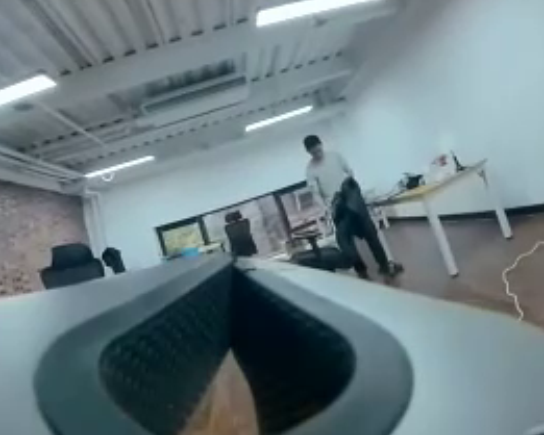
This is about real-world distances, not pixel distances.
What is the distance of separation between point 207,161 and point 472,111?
3.882 meters

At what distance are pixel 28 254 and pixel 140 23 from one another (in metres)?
3.532

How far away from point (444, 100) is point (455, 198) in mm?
1273

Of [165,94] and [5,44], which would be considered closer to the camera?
[5,44]

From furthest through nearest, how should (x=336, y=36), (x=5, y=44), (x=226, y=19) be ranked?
(x=336, y=36) > (x=226, y=19) > (x=5, y=44)

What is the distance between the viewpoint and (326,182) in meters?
3.237

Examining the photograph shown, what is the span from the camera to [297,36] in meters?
2.908

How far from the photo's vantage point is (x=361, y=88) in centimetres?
465.1

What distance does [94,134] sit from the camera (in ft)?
12.773

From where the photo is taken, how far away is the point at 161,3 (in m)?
2.068

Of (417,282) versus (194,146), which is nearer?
(417,282)

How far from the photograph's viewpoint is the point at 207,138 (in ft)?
16.788

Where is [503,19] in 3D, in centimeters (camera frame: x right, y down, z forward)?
(205.2, -146.3, 201.3)

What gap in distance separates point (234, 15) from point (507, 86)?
2712 mm

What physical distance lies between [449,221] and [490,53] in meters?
2.280

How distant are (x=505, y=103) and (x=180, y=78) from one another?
358.7 centimetres

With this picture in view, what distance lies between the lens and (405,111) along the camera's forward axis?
3.939 m

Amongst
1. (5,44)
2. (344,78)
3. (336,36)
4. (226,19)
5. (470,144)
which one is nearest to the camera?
(5,44)

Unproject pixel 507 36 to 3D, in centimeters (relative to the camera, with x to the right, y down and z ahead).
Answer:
(208.9, -133.4, 207.5)

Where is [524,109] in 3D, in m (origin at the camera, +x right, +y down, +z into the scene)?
(2.264, -0.753, 2.331)

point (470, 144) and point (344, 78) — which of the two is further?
point (344, 78)

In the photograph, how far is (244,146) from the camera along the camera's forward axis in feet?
17.087

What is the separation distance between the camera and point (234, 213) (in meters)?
5.493
